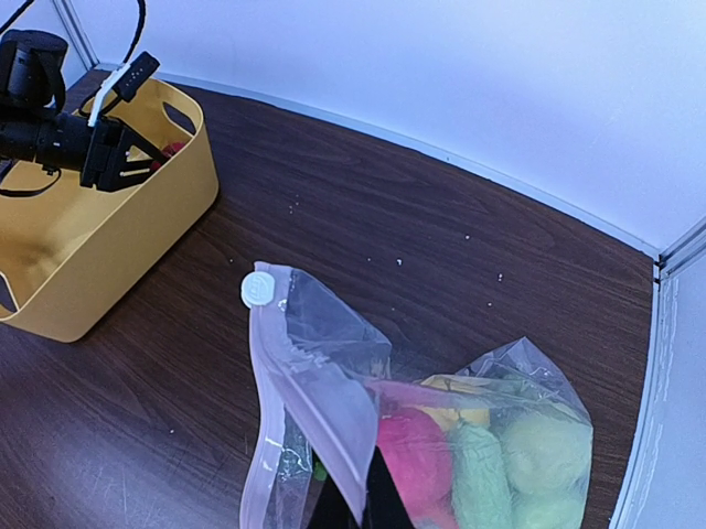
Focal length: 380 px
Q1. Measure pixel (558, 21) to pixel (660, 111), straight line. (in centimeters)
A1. 14.7

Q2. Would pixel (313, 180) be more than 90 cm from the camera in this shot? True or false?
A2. false

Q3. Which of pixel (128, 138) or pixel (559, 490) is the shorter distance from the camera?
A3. pixel (559, 490)

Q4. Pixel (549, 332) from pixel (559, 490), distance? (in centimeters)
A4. 17.0

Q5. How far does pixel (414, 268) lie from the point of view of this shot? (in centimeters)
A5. 39.3

